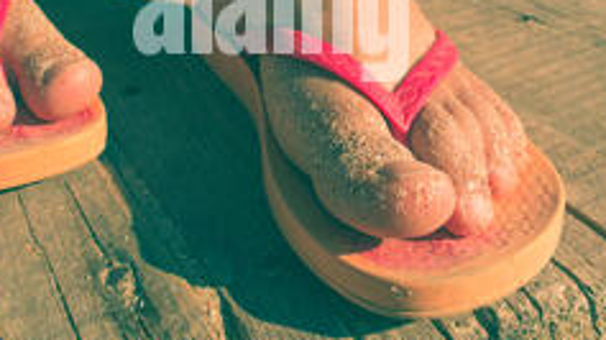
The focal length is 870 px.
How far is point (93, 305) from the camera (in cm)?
33.4
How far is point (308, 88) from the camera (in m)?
0.390
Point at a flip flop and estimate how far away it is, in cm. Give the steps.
Pixel: (400, 259)
Endpoints: (205, 57), (517, 287)
Span in the image = sqrt((517 - 205)^2 + (287 - 57)^2) = 388 px
Actual span: about 15.0 cm
Distance from the camera = focal length * actual span / span in the image = 870 * 15.0 / 388 = 33.6 cm
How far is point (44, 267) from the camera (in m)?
0.351
